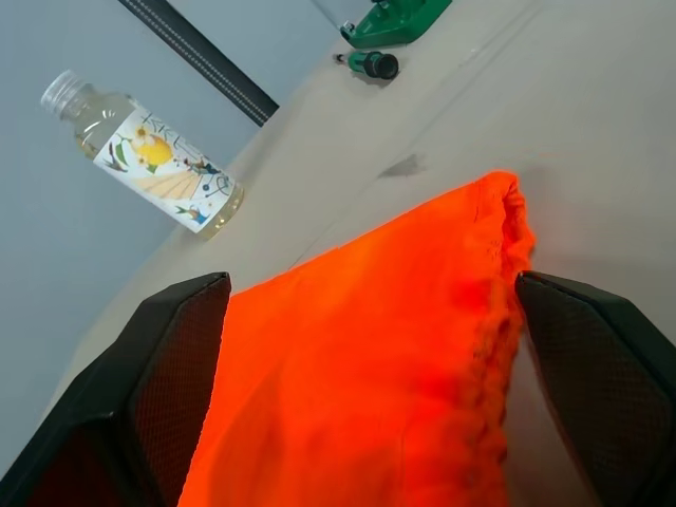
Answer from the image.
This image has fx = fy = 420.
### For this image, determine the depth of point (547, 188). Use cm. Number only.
12.6

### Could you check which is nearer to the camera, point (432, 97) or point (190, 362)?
point (190, 362)

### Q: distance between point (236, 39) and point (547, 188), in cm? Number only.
68.4

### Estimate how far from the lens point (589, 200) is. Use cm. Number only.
11.2

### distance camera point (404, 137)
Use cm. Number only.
23.0

